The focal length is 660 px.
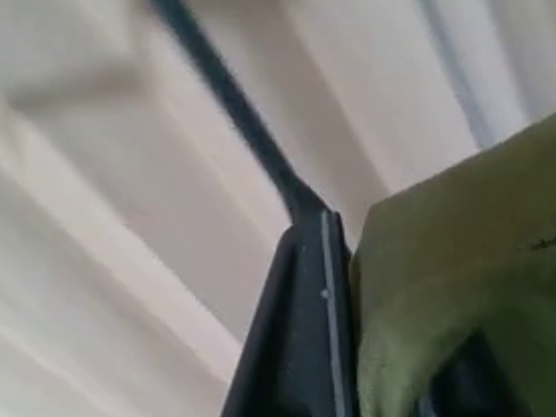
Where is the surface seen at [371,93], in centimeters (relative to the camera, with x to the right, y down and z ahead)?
(10.0, -12.1, 71.5)

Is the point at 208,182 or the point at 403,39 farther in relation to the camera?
the point at 208,182

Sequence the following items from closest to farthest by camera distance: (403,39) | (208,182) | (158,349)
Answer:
(403,39) → (208,182) → (158,349)

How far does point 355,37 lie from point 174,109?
0.207m

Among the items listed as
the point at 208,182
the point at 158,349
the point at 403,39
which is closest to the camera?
the point at 403,39

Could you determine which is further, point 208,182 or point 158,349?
point 158,349

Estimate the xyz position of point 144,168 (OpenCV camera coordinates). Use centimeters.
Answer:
(-14.7, -4.3, 74.5)

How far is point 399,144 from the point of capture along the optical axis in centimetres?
75.0

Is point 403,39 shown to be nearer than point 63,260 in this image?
Yes

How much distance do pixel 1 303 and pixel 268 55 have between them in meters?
0.473

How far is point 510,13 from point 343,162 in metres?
0.241

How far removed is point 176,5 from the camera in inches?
17.81

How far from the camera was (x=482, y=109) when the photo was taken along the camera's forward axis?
676 mm

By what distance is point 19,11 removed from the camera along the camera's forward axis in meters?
0.635

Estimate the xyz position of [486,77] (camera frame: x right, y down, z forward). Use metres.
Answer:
(0.203, -0.126, 0.649)

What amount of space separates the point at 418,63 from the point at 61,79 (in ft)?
1.155

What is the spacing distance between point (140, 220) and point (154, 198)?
0.031 m

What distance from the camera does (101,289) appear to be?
876mm

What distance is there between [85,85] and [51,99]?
0.036 meters

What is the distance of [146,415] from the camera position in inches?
40.35

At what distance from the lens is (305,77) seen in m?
0.715

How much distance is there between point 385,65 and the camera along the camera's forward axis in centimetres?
67.9

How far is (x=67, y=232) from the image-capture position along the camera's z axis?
0.815 m
